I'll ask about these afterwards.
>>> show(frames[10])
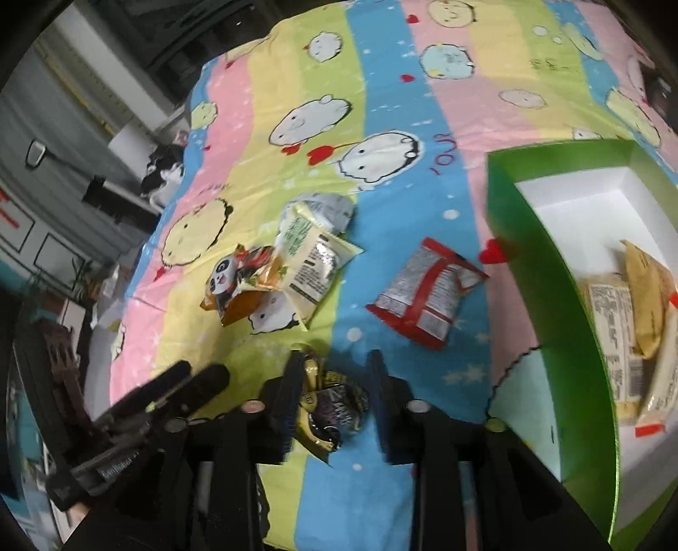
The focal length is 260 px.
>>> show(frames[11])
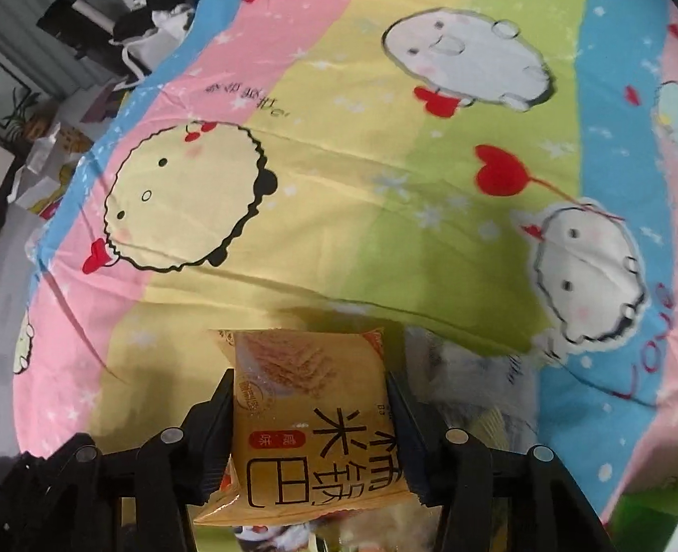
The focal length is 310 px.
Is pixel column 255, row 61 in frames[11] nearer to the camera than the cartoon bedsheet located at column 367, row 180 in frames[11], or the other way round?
The cartoon bedsheet located at column 367, row 180 in frames[11]
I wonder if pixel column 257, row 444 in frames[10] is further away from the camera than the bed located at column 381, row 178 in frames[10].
No
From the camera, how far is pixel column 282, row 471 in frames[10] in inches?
Around 6.1 in
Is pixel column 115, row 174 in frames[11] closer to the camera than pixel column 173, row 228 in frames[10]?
Yes
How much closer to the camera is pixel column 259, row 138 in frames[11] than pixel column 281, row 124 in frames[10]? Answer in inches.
9.0 in
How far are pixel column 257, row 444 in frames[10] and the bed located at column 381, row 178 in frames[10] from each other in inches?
Around 10.5 in
